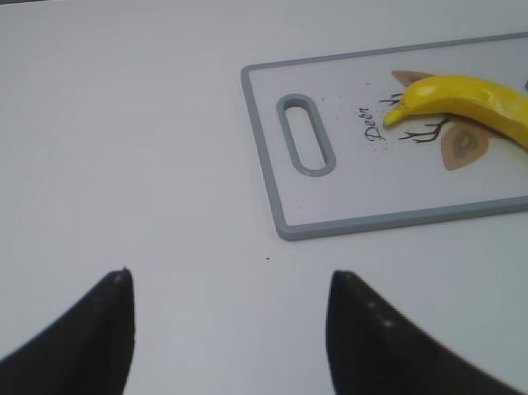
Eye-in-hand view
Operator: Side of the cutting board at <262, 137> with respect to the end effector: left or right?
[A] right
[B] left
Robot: A
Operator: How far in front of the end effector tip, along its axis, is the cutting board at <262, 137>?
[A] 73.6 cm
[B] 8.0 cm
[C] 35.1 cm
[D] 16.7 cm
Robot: C
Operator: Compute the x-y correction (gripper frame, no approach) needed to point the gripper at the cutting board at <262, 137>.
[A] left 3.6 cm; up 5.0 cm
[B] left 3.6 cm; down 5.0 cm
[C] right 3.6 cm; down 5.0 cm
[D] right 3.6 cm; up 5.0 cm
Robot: C
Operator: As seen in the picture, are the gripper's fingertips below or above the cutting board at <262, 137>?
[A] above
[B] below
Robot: B
